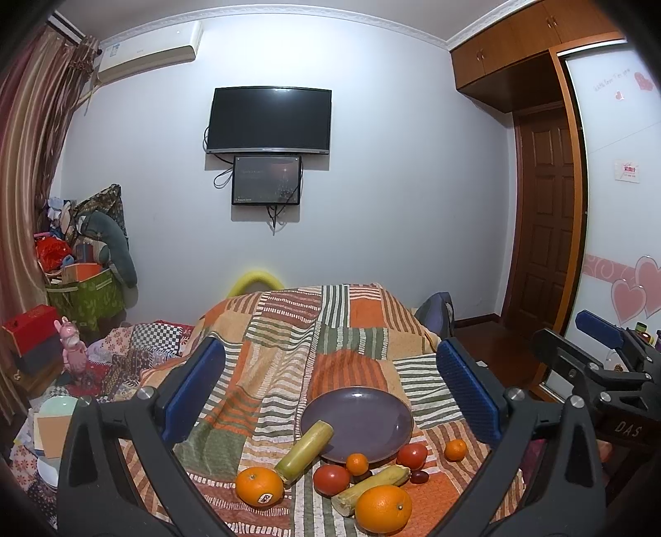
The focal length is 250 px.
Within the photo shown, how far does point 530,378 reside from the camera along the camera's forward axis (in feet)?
3.94

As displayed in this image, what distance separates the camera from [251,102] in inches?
47.91

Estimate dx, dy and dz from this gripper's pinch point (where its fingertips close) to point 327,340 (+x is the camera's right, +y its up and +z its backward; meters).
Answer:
(-0.010, -0.169, -0.546)

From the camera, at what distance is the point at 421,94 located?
58.15 inches

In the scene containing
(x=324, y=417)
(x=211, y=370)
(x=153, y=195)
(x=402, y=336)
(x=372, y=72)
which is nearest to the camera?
(x=211, y=370)

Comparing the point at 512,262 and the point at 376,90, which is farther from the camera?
the point at 512,262

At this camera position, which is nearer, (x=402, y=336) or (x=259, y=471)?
(x=259, y=471)

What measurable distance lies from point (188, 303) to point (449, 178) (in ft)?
6.69

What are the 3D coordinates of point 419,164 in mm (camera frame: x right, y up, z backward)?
(619, 709, -1597)

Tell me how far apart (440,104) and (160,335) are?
2253 millimetres

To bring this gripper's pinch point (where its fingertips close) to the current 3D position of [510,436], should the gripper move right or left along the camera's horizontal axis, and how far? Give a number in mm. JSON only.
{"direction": "right", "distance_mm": 48}

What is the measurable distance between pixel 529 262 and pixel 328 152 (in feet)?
6.07

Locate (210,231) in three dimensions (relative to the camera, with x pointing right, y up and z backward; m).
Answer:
(-0.728, 0.212, -1.401)

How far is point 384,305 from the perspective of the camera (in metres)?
0.88

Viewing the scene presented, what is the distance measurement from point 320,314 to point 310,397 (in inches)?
13.28

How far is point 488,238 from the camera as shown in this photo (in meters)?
1.88

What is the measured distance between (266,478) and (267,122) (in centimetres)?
154.0

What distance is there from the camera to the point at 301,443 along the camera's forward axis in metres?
0.30

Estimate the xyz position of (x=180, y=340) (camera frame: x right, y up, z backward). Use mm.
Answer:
(-578, -284, -824)

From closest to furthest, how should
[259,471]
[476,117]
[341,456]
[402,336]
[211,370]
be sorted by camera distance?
[211,370]
[259,471]
[341,456]
[402,336]
[476,117]

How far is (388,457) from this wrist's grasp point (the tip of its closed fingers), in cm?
32.6

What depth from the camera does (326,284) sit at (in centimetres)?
163.4

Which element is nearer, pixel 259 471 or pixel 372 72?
pixel 259 471

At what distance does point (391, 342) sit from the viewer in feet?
2.26

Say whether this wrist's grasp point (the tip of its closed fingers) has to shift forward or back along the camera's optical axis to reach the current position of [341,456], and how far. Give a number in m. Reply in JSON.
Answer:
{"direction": "forward", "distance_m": 0.174}

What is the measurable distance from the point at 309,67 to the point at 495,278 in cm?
230.5

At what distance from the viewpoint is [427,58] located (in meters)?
1.41
